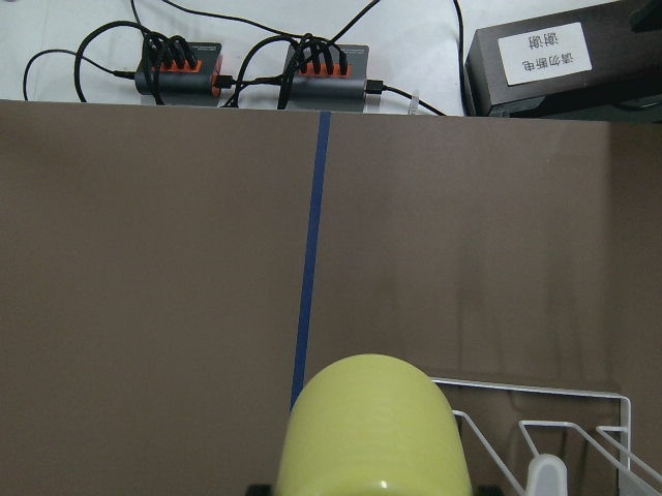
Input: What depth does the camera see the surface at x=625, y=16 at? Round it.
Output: 46 centimeters
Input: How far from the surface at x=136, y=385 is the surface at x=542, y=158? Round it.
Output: 42 centimeters
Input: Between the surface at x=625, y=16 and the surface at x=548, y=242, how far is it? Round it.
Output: 25 centimeters
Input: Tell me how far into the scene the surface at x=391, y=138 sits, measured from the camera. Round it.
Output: 44 centimeters
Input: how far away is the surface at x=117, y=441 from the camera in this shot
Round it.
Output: 44 centimeters
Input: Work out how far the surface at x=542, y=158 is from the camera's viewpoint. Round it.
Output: 42 centimeters
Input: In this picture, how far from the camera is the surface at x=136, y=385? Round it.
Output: 45 centimeters
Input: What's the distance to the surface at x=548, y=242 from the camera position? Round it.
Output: 41 centimeters
